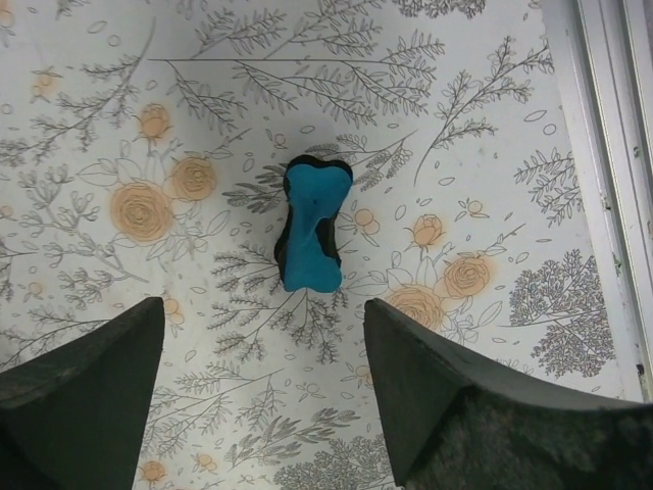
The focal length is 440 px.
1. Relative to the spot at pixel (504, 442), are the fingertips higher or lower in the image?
Higher
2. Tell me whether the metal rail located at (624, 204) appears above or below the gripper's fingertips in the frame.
Above
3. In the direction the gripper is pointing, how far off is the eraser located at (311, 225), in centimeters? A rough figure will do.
8 cm
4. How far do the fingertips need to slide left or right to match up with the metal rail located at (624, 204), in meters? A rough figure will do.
0.21 m right
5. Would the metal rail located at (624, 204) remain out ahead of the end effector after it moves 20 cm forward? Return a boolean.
False
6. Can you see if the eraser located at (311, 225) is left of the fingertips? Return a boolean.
False
